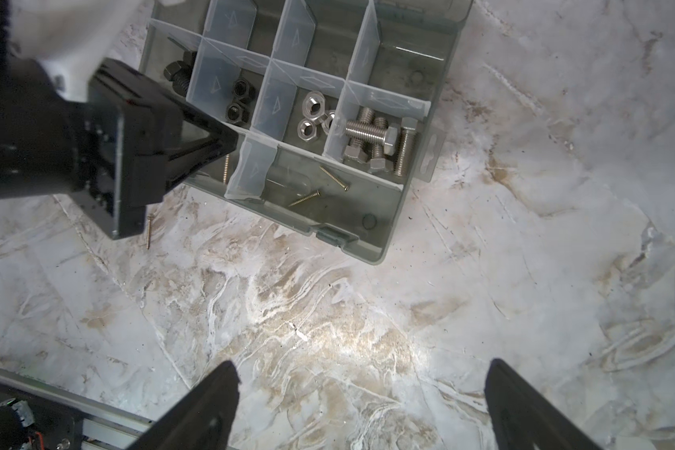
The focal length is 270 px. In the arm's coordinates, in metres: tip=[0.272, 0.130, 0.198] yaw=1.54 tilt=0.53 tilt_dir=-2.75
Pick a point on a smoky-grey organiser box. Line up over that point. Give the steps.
Smoky-grey organiser box: at (361, 43)
Going straight down, the gripper lands at: (401, 277)
Gap right in the image ≈ -0.029 m
Gap up in the image ≈ 0.191 m
Image right, in the arm's axes = (cos(yaw), sin(yaw)) = (cos(1.54), sin(1.54)) = (0.031, 1.000)
Image up, in the arm's axes = (-sin(yaw), cos(yaw)) = (-1.000, 0.031)
Move = gap right × image right + gap up × image up = -0.029 × (0.031, 1.000) + 0.191 × (-1.000, 0.031) = (-0.192, -0.023) m
Target = tip + move = (0.272, 0.130) + (-0.192, -0.023) = (0.080, 0.107) m
Distance to move = √((-0.192)² + (-0.023)²) = 0.193 m
Lined up before moving (within 0.02 m)? 0.193 ≥ 0.02, so no
